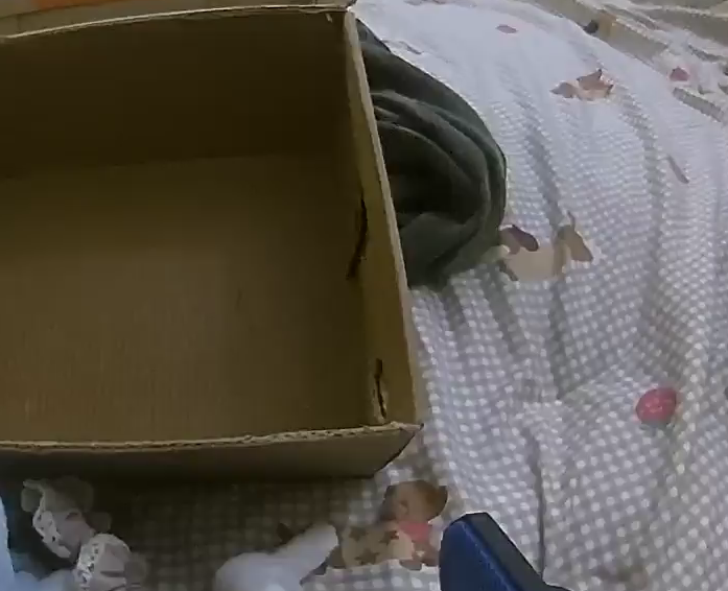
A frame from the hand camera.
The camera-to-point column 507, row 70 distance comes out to fifty-three centimetres.
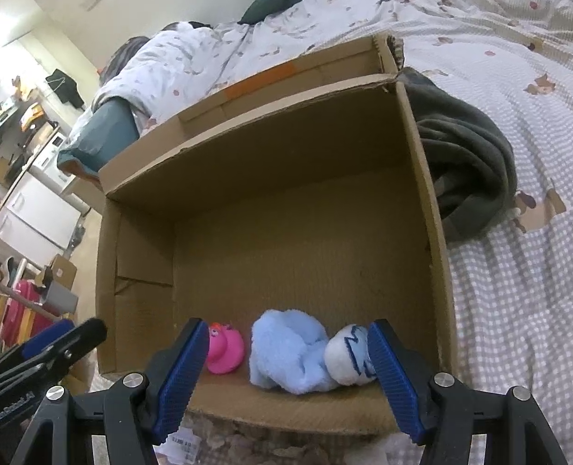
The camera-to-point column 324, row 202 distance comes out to twenty-five centimetres.
